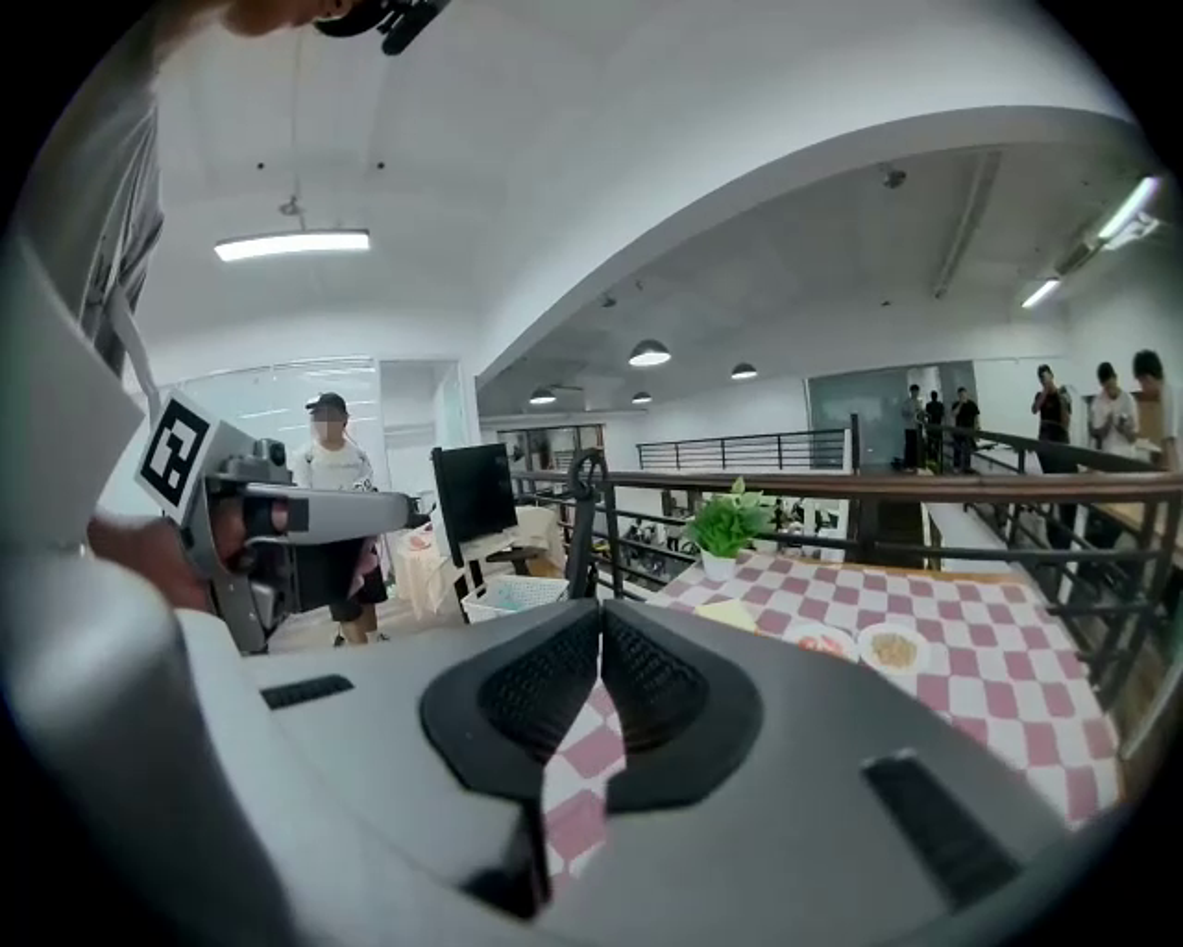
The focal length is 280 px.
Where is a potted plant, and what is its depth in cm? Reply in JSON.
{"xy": [732, 518], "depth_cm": 63.8}
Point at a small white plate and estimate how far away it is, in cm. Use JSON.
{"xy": [816, 637], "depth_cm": 43.0}
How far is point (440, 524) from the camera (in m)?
0.986
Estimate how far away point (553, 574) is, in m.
1.595
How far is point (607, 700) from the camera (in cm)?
40.1
